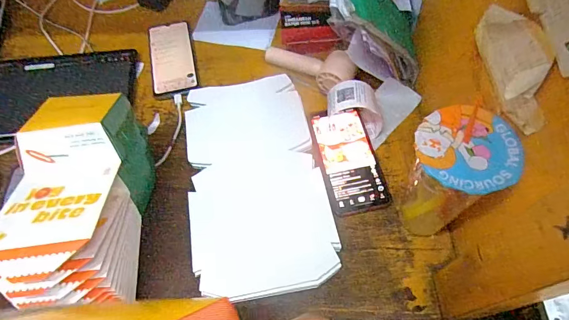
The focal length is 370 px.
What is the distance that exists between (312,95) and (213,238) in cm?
26.3

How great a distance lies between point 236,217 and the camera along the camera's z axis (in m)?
0.488

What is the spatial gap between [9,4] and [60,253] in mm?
583

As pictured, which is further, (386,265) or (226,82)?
(226,82)

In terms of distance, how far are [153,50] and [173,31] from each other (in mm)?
50

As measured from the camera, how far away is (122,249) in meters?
0.412

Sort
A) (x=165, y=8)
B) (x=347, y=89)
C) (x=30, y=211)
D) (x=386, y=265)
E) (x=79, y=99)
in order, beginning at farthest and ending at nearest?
1. (x=165, y=8)
2. (x=347, y=89)
3. (x=386, y=265)
4. (x=79, y=99)
5. (x=30, y=211)

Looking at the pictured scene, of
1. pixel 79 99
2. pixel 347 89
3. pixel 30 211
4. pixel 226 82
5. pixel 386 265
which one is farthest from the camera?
pixel 226 82

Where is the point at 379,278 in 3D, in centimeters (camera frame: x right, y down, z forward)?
(11.6, 14.5, 44.6)

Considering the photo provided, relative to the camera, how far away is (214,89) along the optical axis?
0.593 m

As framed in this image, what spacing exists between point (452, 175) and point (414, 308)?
7.67 inches

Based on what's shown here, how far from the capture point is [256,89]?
58.9cm

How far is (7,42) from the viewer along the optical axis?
2.150ft

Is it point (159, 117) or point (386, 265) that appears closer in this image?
point (386, 265)

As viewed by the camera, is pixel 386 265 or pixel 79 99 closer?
pixel 79 99

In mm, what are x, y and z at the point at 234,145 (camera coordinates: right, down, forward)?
(-73, -22, 540)

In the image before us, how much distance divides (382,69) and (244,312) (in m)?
0.393

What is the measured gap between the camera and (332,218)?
473mm

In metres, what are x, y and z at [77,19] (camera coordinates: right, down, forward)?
(-0.392, -0.267, 0.693)

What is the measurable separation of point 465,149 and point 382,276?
19.9 cm

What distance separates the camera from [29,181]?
396 mm

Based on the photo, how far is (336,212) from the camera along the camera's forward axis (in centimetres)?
48.3

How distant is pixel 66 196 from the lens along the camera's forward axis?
37.5cm
